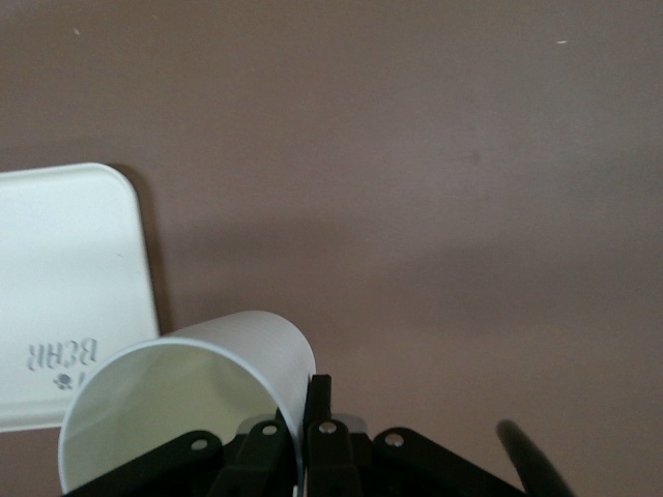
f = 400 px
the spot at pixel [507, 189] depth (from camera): 12.8 in.
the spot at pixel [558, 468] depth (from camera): 13.9 in.
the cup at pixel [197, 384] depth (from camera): 7.5 in.
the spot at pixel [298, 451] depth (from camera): 5.0 in.
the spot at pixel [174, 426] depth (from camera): 6.7 in.
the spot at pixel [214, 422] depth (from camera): 7.5 in.
